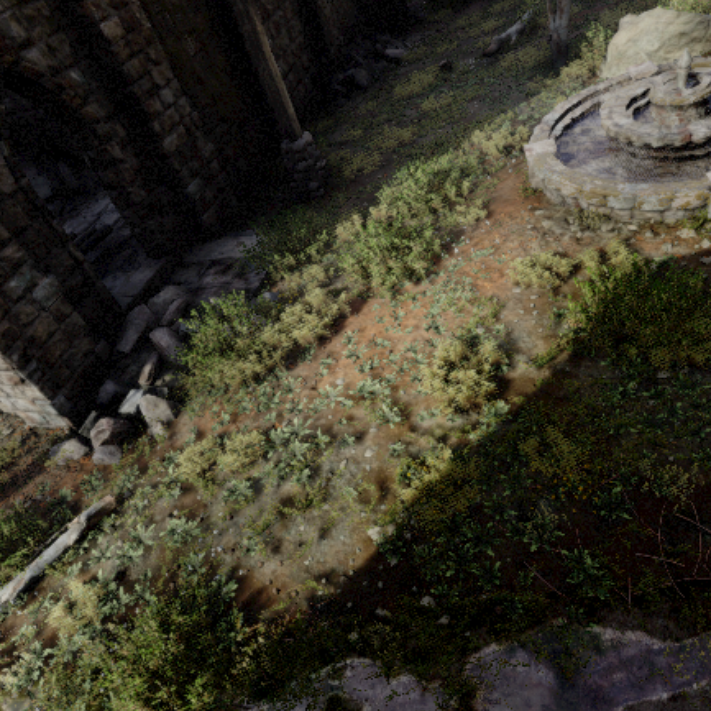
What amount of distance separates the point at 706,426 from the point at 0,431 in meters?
10.2

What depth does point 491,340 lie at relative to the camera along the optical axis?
6585 millimetres

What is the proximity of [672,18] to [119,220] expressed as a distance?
500 inches

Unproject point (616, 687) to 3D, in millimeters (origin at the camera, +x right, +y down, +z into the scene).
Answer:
(1882, 2398, 3861)

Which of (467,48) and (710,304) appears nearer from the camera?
(710,304)

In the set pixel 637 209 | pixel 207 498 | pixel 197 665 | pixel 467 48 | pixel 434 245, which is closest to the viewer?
pixel 197 665

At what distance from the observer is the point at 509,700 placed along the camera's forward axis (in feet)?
13.1

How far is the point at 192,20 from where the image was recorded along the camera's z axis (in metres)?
11.2

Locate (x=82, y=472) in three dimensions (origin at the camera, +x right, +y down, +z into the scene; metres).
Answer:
(-3.94, 1.68, 7.45)

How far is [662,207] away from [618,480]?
3947 millimetres

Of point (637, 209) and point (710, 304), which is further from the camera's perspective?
point (637, 209)

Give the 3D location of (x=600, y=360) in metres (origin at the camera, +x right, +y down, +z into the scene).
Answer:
(2.71, 0.06, 5.94)

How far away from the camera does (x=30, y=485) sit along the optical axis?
25.0 feet

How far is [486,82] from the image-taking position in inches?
523

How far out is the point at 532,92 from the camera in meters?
11.6

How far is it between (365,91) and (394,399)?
526 inches

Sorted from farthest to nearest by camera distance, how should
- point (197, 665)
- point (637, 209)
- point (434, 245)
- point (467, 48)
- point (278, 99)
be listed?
point (467, 48), point (278, 99), point (434, 245), point (637, 209), point (197, 665)

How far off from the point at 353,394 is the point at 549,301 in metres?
2.77

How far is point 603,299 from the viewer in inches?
252

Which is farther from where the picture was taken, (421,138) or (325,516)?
(421,138)

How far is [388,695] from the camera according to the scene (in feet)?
14.0

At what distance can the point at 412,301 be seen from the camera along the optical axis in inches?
300

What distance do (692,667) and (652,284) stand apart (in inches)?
147
